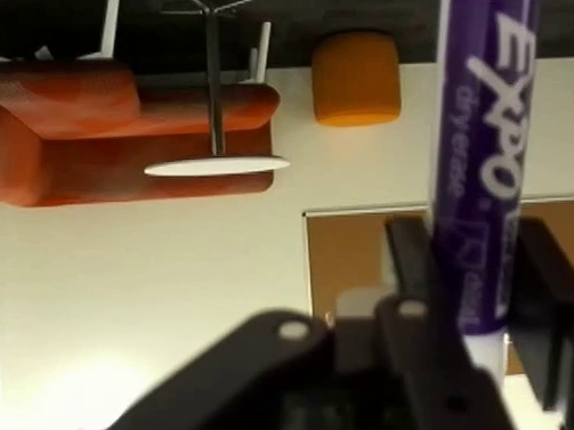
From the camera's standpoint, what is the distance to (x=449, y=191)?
144 millimetres

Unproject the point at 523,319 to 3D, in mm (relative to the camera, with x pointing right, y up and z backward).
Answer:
(41, -18, -145)

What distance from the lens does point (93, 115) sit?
3.816 meters

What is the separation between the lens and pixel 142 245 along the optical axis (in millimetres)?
4631

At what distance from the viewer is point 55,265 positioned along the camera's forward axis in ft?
15.104

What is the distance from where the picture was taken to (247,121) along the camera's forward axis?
434.7 cm

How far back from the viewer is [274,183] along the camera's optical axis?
467.9 centimetres

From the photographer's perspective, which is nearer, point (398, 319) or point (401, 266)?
point (398, 319)

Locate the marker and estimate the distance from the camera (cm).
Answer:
(486, 111), 13.4 cm

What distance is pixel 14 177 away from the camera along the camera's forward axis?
12.600 ft

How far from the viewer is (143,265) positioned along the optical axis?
4628 mm

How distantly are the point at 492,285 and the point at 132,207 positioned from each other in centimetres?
457.2

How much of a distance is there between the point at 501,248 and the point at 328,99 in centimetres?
441.0

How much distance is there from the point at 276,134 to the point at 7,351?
1.871m

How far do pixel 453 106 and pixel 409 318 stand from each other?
0.037 m

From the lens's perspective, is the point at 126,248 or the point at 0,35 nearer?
the point at 0,35

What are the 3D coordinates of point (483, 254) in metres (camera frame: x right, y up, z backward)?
(0.034, -0.007, -0.145)

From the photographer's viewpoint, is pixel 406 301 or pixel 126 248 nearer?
pixel 406 301
